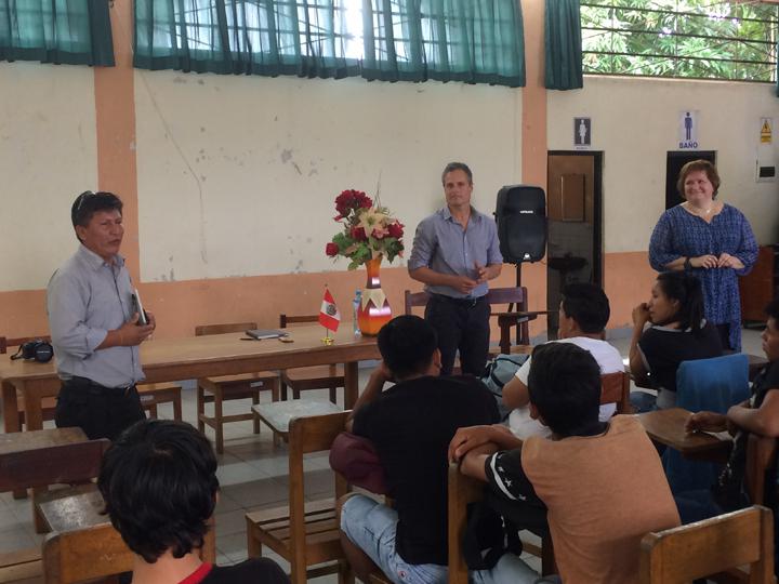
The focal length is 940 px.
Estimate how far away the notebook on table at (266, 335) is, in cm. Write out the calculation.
Edges: (244, 334), (288, 334)
True span ≈ 22.8 cm
Apparent span = 288 - 244 = 44 px
Distance = focal length × true span / apparent span = 940 × 22.8 / 44 = 487.1 cm
